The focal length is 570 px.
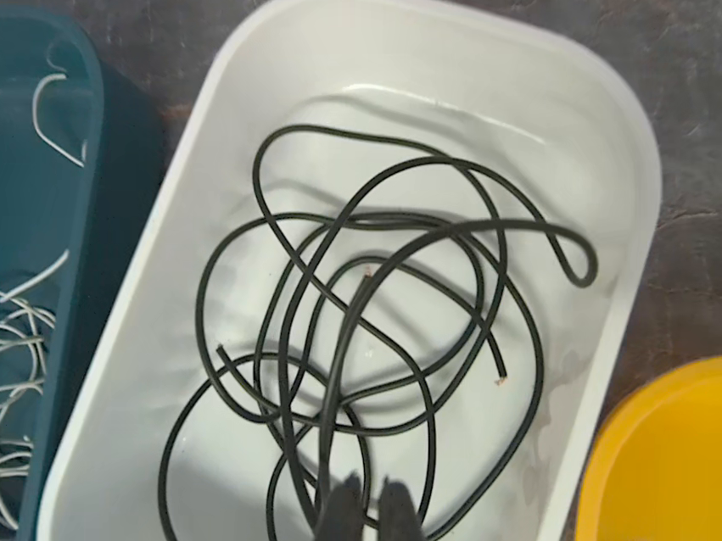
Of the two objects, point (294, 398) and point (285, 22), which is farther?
point (294, 398)

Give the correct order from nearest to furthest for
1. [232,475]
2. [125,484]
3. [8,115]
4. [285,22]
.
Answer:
[285,22]
[125,484]
[232,475]
[8,115]

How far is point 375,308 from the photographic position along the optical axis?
25.3cm

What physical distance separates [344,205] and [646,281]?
0.128 metres

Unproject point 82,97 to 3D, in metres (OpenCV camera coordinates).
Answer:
(-0.147, -0.086, 0.293)

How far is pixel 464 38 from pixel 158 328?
0.157m

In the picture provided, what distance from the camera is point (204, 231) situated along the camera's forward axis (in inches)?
9.24

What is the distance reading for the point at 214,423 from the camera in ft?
0.871

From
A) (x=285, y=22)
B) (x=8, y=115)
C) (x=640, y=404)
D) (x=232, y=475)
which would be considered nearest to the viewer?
(x=640, y=404)

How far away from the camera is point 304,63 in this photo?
0.232m

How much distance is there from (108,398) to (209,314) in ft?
0.174

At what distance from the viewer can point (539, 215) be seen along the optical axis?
0.233 meters

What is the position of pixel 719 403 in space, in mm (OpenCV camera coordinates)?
(131, 44, 217)

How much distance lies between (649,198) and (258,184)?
0.501 ft

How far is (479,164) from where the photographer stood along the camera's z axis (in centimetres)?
24.2

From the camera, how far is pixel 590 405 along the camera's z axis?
0.568 feet

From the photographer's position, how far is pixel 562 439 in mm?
183

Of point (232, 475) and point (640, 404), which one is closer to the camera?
point (640, 404)

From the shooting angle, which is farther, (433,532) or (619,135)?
(433,532)

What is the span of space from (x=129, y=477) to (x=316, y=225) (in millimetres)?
122

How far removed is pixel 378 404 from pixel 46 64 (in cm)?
22.7

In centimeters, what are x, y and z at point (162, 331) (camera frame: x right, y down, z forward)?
(-7.9, 2.1, 23.3)

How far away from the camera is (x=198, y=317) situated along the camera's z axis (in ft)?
0.802
